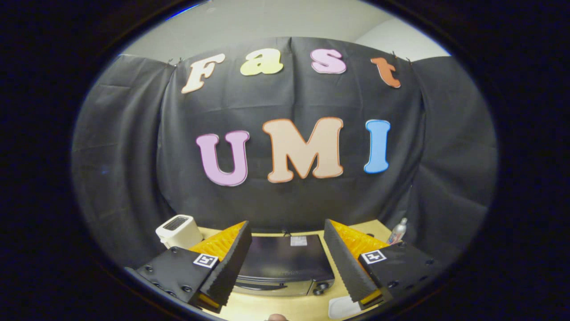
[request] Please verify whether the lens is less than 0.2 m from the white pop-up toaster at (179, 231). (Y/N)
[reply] N
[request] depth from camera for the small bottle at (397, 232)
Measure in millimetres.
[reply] About 395 mm
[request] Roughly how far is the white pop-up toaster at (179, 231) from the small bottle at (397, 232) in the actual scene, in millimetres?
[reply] About 875 mm
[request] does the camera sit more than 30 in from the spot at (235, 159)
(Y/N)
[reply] N
